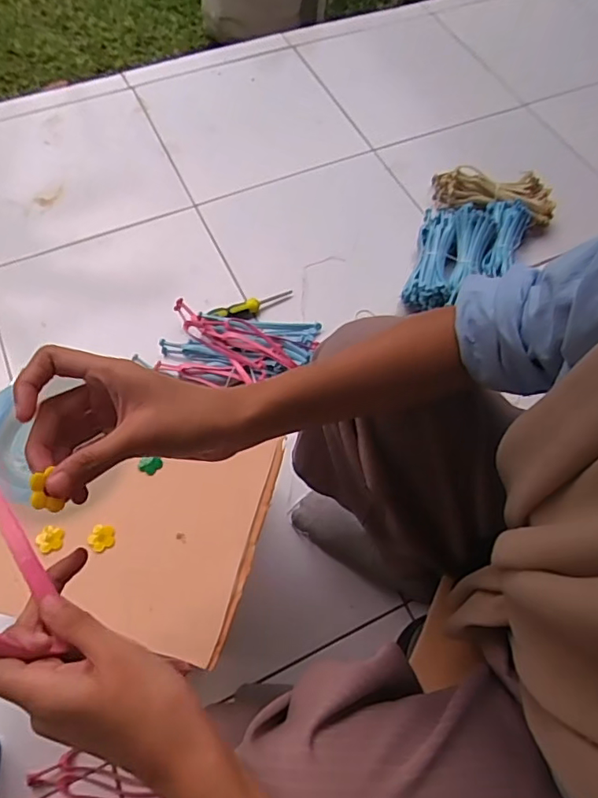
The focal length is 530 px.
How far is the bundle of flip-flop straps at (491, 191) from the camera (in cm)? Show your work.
Edge pixels: (432, 179), (555, 204)
True size ~ 23.7 cm
Size in the image = sqrt((555 - 432)**2 + (204 - 179)**2) = 126 px
Depth = focal length * true size / size in the image = 530 * 23.7 / 126 = 99.7 cm
